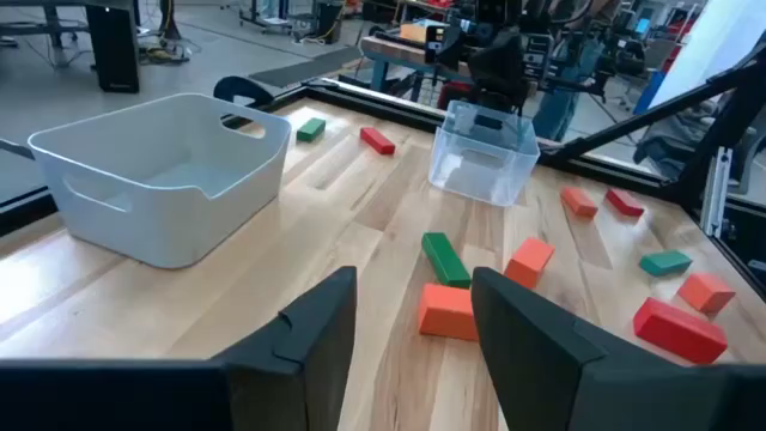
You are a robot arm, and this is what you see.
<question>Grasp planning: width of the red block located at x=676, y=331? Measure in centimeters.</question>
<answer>Around 3.7 centimetres</answer>
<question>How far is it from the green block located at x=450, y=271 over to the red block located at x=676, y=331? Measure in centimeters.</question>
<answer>Around 20.7 centimetres</answer>
